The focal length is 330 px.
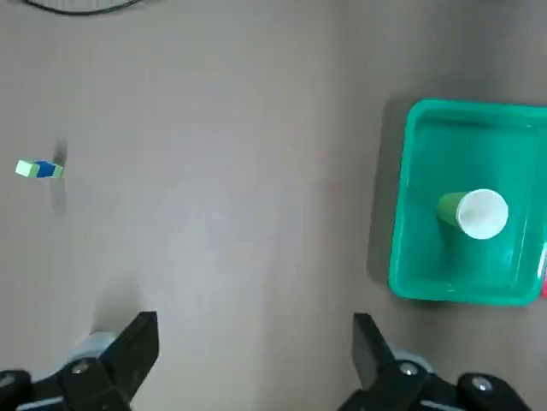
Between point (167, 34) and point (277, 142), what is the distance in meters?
0.26

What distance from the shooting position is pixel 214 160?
1.896ft

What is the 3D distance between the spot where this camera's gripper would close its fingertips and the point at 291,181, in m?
0.44

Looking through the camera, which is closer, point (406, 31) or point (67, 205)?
point (406, 31)

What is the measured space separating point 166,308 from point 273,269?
0.21 m

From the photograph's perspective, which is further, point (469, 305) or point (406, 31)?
point (469, 305)

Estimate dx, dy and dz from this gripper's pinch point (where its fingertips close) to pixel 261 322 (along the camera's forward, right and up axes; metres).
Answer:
(0.450, -0.017, -0.154)

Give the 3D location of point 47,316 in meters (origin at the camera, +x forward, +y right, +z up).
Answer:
(0.610, -0.422, -0.197)

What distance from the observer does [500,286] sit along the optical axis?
58.6 cm

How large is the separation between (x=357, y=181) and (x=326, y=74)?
191mm

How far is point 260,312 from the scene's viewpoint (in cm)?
60.4

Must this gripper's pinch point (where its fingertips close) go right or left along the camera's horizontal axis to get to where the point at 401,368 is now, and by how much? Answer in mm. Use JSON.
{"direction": "right", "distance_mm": 45}

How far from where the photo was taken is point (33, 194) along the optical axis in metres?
0.59

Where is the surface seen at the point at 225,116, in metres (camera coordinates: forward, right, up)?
(0.570, -0.086, 0.160)

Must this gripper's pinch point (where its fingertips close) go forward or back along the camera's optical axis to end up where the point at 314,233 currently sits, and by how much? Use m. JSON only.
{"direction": "forward", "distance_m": 0.432}

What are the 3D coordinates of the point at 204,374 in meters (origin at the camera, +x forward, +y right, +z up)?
(0.618, -0.132, -0.308)

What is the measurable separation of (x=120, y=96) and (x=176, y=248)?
11.08 inches

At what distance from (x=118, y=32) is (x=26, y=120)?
0.734ft

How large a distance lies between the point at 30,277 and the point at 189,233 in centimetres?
30.8

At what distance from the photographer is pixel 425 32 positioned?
54.9 centimetres

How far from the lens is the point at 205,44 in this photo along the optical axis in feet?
1.83

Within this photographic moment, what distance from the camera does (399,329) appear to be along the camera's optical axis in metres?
0.60

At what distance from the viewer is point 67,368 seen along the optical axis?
97 millimetres

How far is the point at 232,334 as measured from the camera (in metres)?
0.61

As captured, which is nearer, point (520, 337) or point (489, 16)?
point (489, 16)
